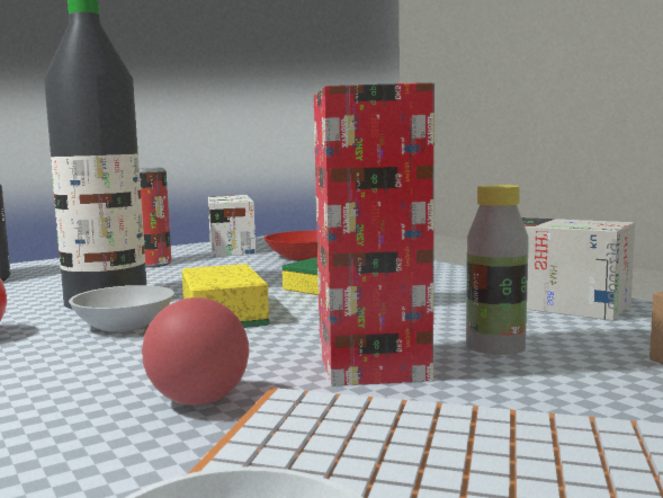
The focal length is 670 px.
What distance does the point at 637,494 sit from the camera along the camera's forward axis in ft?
0.903

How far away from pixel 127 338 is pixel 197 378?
20.2 cm

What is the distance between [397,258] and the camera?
0.435 m

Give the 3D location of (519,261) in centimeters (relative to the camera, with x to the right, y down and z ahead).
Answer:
(13.7, 0.9, 49.8)

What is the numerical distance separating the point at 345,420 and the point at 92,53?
467 millimetres

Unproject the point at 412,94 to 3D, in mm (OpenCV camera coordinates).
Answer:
(50, -96, 420)

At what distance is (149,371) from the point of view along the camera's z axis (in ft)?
1.289

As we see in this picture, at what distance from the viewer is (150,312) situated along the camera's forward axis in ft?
1.877

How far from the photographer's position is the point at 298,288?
724 mm

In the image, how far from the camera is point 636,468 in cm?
29.7

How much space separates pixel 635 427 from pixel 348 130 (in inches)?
8.98

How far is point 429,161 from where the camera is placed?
1.404 ft

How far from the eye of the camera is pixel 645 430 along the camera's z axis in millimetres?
334

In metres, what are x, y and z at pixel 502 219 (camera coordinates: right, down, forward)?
(0.124, -0.022, 0.495)

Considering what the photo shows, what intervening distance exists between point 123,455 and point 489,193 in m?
0.310

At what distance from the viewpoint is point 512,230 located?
495 millimetres
